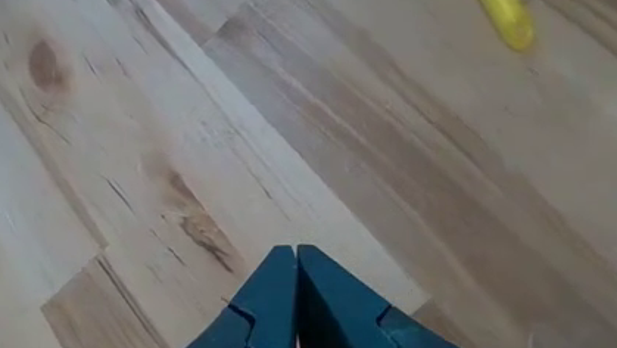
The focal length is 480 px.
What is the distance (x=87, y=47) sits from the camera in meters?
0.230

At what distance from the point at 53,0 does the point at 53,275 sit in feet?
0.477

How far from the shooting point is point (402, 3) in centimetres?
20.2

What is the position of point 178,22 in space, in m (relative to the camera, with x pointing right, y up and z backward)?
(-0.062, 0.072, -0.222)

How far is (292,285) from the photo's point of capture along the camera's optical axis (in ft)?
0.272

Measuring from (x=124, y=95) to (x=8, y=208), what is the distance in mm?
81

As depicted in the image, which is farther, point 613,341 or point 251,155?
point 251,155

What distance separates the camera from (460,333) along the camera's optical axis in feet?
0.556

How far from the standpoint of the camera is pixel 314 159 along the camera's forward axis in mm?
194

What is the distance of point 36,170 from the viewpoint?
8.65 inches

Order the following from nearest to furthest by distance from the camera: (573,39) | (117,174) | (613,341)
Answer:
(613,341)
(573,39)
(117,174)

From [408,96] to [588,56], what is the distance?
63 mm

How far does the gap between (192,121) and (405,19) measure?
9.9cm

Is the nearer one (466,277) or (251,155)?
(466,277)

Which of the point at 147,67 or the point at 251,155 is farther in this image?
the point at 147,67

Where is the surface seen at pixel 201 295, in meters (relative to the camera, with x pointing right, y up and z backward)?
(-0.044, -0.049, -0.190)

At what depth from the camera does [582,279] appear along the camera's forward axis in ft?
0.547

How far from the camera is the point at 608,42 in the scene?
0.183m

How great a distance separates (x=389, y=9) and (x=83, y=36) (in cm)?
15.1

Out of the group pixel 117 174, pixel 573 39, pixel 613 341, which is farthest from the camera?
pixel 117 174

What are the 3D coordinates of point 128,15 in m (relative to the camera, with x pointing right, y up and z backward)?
(-0.090, 0.079, -0.230)

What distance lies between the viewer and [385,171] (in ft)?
0.614

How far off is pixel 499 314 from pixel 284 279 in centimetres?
11.2
